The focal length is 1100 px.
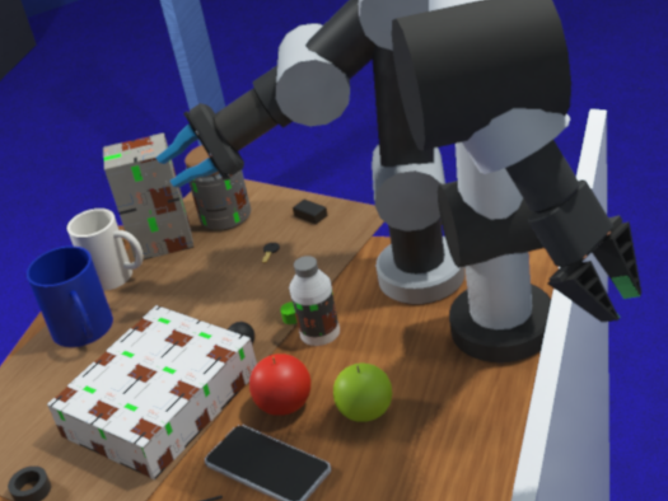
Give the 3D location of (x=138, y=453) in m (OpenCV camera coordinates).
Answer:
(-0.234, 0.242, 1.309)

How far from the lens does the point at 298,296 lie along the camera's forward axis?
1.44m

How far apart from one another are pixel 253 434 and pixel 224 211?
462 mm

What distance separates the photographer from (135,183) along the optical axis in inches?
64.02

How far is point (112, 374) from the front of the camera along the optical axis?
4.609 feet

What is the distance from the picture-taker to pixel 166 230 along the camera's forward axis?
1.68 metres

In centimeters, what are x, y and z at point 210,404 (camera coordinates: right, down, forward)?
(-15.6, 19.5, 138.4)

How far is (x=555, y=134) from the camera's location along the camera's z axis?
0.83m

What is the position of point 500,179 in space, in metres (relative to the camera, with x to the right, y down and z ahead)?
(0.188, -0.080, 1.247)

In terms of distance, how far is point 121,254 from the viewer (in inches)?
64.77

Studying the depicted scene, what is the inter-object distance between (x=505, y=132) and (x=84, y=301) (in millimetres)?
860

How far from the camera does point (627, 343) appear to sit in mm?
2581

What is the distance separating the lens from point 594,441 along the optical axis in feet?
5.01

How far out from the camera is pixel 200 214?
1.73 metres

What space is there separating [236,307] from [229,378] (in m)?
0.19
